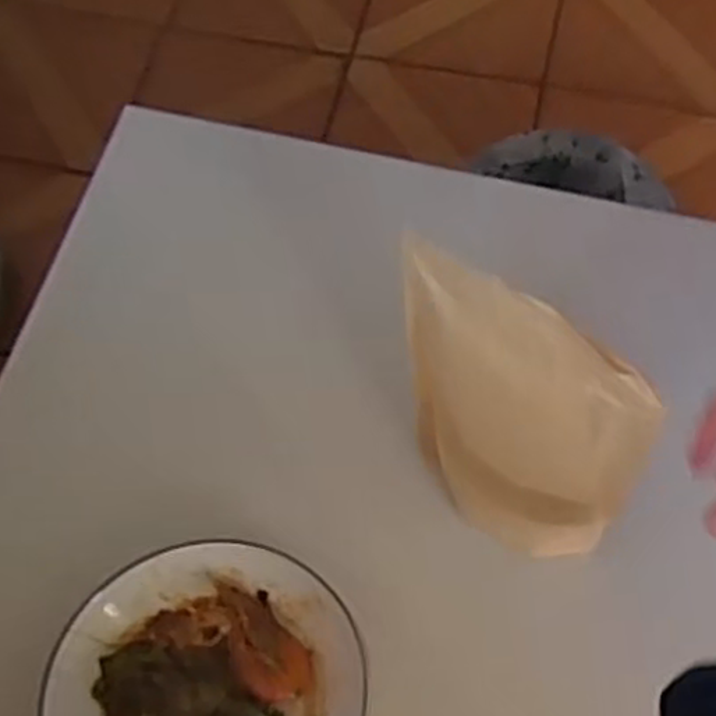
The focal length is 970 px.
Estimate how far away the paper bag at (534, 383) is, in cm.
58.5
